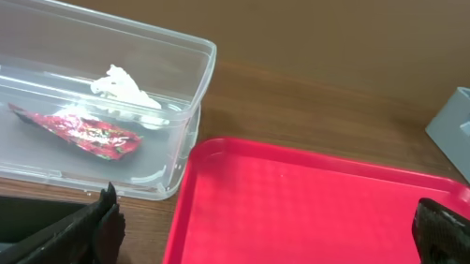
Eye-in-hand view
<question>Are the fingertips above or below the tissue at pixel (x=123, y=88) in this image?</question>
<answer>below</answer>
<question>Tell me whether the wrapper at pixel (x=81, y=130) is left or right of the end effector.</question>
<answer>left</answer>
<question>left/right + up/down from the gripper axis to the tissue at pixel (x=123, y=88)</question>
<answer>left by 6.7 inches; down by 2.6 inches</answer>
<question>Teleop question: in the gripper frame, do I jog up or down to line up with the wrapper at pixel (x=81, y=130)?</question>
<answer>down</answer>
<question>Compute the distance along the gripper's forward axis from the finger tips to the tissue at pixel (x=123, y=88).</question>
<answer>approx. 10.2 inches</answer>
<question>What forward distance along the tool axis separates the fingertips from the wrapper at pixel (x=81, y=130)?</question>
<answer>approx. 6.6 inches</answer>
